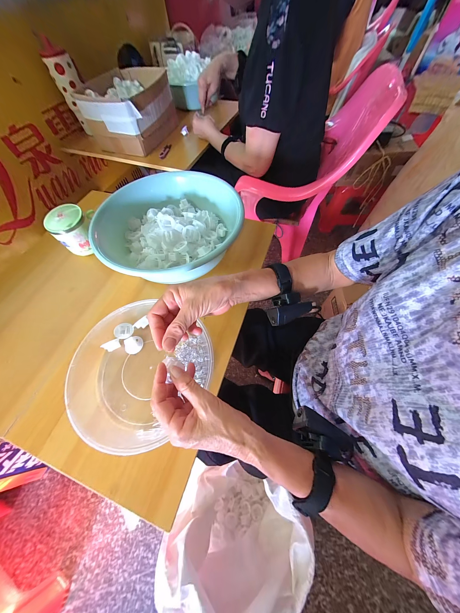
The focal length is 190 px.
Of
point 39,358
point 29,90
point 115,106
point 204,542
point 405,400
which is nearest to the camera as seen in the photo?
point 405,400

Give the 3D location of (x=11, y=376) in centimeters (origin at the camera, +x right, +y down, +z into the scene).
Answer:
(-40.8, 13.1, 36.0)

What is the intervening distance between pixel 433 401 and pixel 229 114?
1.23 m

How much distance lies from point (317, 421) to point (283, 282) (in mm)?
200

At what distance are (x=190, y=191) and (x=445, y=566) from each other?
0.65 meters

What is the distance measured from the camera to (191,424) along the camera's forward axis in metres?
0.21

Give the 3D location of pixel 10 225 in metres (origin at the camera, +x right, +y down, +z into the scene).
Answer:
(-0.830, -0.304, 0.729)

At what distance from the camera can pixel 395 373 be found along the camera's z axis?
187mm

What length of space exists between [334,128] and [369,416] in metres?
0.99

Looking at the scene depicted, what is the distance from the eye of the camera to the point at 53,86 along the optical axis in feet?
2.17

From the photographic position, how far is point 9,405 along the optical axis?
1.068 feet

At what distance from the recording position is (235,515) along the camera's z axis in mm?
529

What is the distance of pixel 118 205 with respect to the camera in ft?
1.41

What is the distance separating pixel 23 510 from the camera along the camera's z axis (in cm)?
65.0

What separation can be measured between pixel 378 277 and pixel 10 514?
1246mm

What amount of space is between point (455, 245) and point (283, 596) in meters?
0.69

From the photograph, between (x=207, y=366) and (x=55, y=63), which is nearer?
(x=207, y=366)

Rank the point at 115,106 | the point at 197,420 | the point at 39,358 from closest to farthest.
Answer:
the point at 197,420 → the point at 39,358 → the point at 115,106

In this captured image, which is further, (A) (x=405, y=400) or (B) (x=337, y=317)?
(B) (x=337, y=317)

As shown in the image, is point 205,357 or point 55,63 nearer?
point 205,357

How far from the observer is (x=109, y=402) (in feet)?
1.04

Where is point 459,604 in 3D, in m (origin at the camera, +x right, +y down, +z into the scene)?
(0.171, 0.222, 0.144)

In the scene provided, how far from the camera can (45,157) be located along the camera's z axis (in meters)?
0.73
